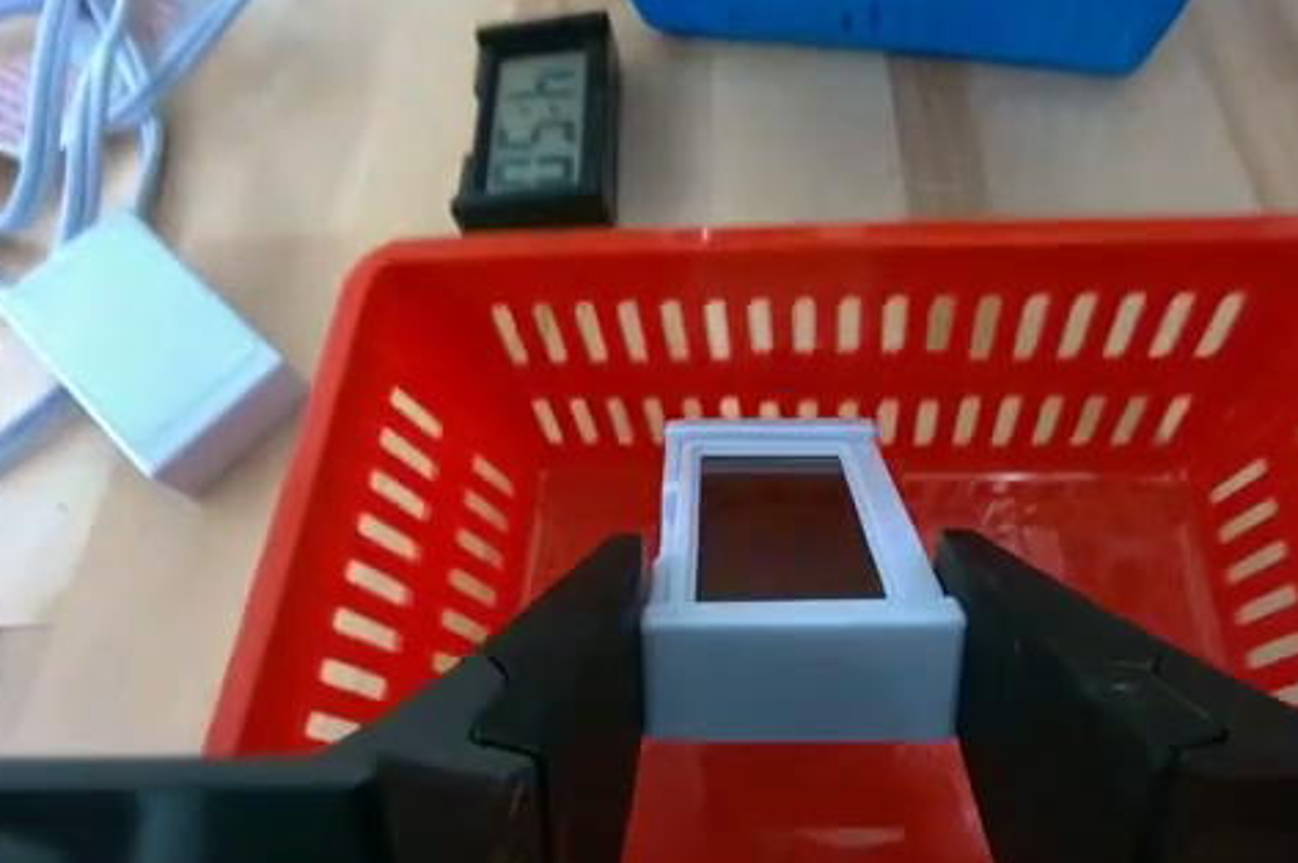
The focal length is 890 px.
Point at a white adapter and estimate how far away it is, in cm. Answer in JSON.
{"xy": [141, 347], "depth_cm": 18.6}
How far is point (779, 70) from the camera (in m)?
0.226
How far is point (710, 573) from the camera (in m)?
0.102
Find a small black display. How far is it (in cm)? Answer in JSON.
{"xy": [540, 122], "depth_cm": 21.0}
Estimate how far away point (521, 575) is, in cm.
16.6
